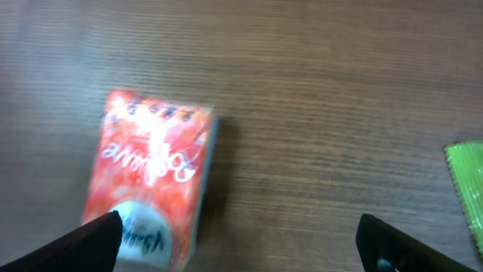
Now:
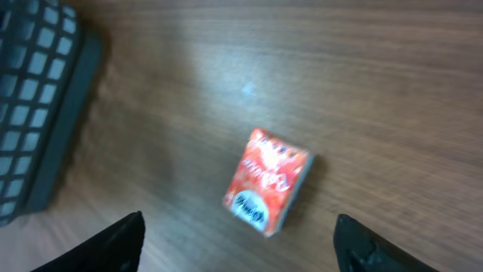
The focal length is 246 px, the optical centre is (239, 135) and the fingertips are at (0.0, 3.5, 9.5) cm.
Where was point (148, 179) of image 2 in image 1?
out of view
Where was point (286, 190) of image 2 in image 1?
[193, 176]
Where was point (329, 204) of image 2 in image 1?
[254, 182]
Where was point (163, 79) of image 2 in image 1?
out of view
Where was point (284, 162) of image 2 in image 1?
[176, 130]
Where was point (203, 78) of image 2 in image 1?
out of view
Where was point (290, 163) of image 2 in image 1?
[189, 129]
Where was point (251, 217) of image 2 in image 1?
[142, 249]
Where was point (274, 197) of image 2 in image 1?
[175, 194]
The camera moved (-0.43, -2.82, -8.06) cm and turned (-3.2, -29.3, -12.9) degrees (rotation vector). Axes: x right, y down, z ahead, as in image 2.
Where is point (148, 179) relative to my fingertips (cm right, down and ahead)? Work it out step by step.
In image 1: out of view, so can't triangulate
Depth by eye ≈ 29.3 cm
Right of the camera = (x - centre x) * depth / focal length = (148 - 239) * 29.3 / 246 = -10.8 cm
Down from the camera = (y - centre y) * depth / focal length = (179 - 135) * 29.3 / 246 = 5.2 cm
From the fingertips = (right, down, depth) - fingertips = (-10.8, 5.2, 29.3) - (0.0, 3.5, 9.5) = (-10.8, 1.7, 19.8) cm
Is that point where the fingertips would close? no
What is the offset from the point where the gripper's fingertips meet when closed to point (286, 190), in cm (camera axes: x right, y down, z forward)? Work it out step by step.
In image 1: (193, 176)
Lens distortion: small
Without the rotation = (193, 176) rotated by (3.2, 29.3, 12.9) degrees = (314, 166)
Disparity in x = 314 - 286 = 28 px
Pixels from centre = 314 - 239 = 75 px
Depth = (focal length * move right - pixels from centre * move ahead) / disparity = (246 * (-0.43) - 75 * (-8.06)) / 28 = (-105.78 - (-604.5)) / 28 = 498.72 / 28 = 17.8 cm
Right of the camera = (x - centre x) * depth / focal length = (286 - 239) * 17.8 / 246 = 3.4 cm
Down from the camera = (y - centre y) * depth / focal length = (190 - 135) * 17.8 / 246 = 4.0 cm
From the fingertips = (right, down, depth) - fingertips = (3.4, 4.0, 17.8) - (0.0, 3.5, 9.5) = (3.4, 0.5, 8.3) cm
Is that point where the fingertips would close? no
